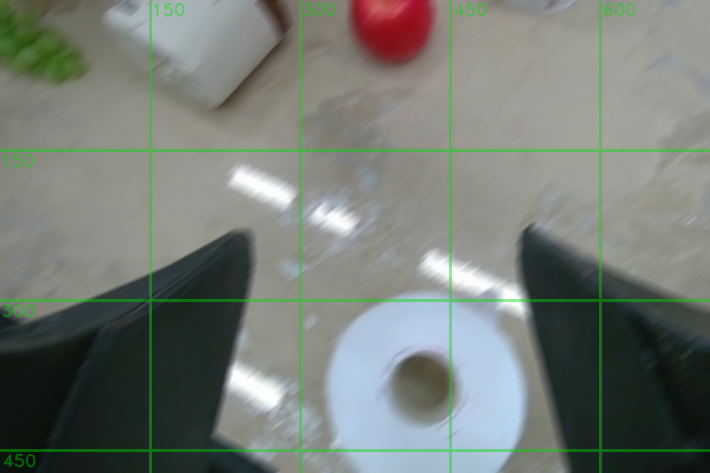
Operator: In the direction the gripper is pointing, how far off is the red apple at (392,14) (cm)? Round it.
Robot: 29
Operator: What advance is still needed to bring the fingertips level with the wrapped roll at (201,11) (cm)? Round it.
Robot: 28
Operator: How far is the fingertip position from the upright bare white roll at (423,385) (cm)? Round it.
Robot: 17
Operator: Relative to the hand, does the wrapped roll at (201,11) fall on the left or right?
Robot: left
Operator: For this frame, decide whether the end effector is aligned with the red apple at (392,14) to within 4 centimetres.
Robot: No.
